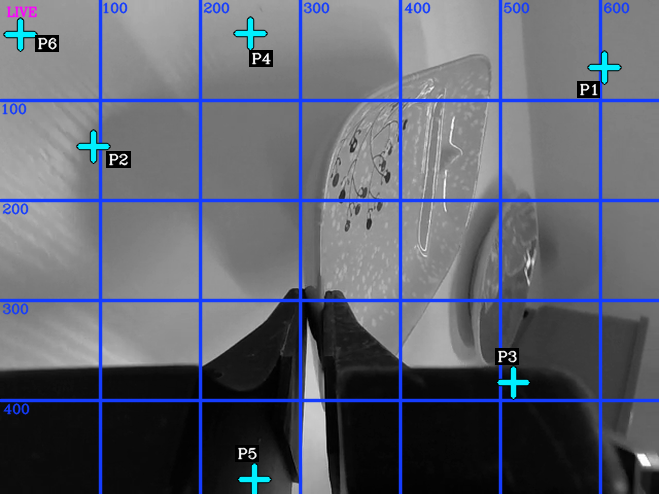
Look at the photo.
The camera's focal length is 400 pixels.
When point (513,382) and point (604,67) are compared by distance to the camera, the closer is point (513,382).
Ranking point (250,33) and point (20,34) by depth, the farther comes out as point (250,33).
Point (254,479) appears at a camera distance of 2.4 inches.
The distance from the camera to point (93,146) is 5.3 inches.
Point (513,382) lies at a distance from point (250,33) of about 7.3 inches.
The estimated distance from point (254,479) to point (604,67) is 22.6 inches.
